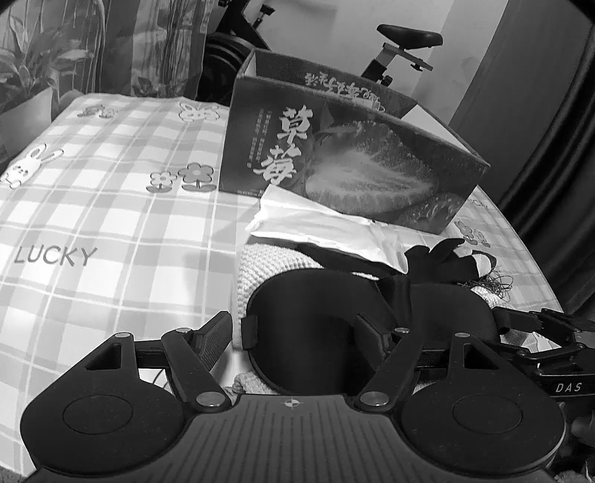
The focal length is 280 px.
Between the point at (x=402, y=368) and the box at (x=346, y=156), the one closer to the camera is the point at (x=402, y=368).
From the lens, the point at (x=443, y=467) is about 35 mm away.
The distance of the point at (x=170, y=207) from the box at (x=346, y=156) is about 185 mm.
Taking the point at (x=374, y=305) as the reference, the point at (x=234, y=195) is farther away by 116 mm.
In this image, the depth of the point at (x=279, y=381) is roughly 144 mm.
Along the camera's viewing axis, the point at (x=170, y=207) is 258 mm out.
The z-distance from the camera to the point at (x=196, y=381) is 68 mm.
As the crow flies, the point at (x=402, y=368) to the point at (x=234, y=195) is 262 mm.
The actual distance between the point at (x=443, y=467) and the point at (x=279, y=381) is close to 119 mm.
